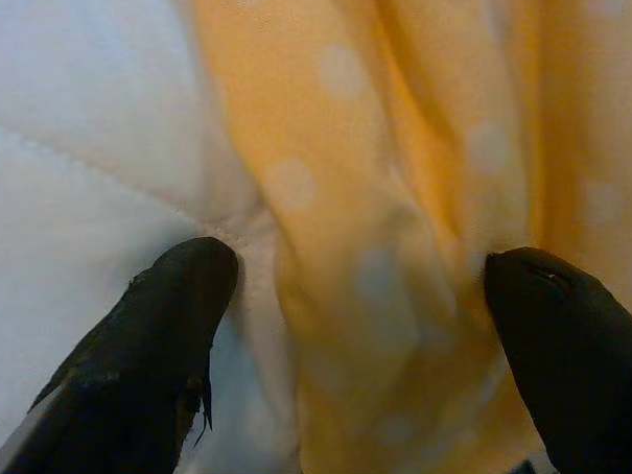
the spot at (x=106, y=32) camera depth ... 92 millimeters
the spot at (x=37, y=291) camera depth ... 90 millimeters
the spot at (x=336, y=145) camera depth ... 84 millimeters
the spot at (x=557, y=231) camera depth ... 102 millimeters
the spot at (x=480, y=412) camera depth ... 109 millimeters
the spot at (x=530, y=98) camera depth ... 91 millimeters
